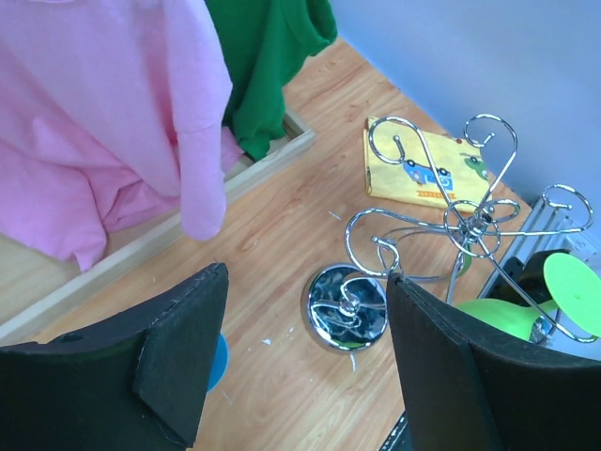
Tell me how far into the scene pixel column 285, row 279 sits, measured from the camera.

Around 59.6 centimeters.

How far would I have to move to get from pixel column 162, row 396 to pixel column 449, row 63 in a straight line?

Around 89.2 centimeters.

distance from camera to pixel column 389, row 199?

Around 71.4 centimeters.

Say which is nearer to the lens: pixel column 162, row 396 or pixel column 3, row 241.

Pixel column 162, row 396.

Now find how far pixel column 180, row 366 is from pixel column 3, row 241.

Around 55.8 centimeters.

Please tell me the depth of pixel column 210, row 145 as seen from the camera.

Around 31.0 centimeters.

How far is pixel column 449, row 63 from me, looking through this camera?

Around 80.2 centimeters.

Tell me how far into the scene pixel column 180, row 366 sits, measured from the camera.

Around 9.9 centimeters.

